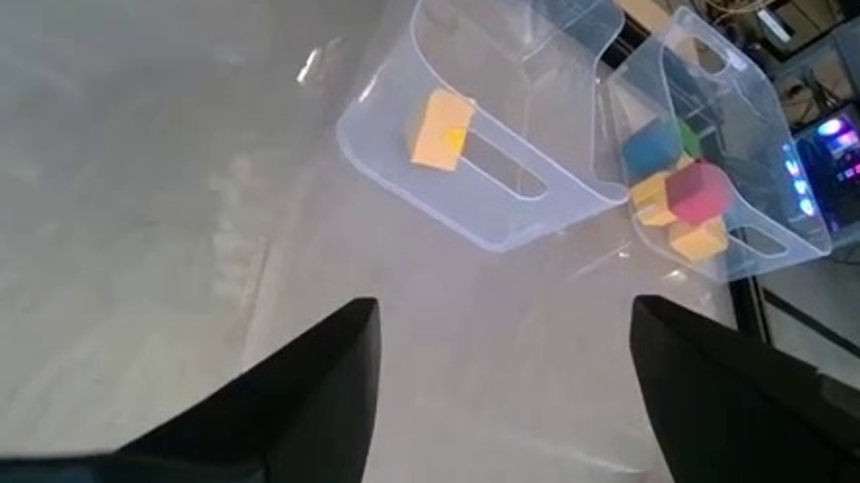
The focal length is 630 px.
Q1. If paper is unrolled rightward across the image from beyond both, which of the red block seen at 699,187 or the yellow block seen at 439,134 vanishes under it first?
A1. the yellow block

Q2. Would the test x < width / 2 evaluate to true for the red block seen at 699,187?
A2. no

